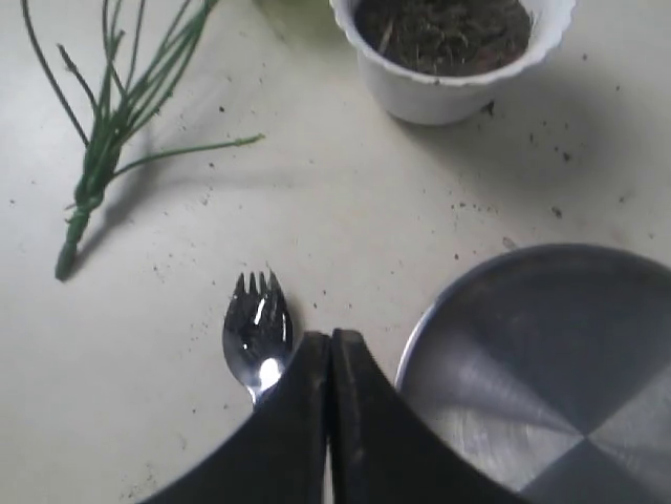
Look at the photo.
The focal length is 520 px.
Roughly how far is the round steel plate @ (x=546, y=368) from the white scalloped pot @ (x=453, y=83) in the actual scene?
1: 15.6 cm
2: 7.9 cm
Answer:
1: 15.6 cm
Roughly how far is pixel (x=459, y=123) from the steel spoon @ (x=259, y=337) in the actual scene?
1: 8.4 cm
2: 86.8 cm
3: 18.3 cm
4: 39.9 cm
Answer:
3: 18.3 cm
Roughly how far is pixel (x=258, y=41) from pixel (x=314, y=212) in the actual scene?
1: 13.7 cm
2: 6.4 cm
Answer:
1: 13.7 cm
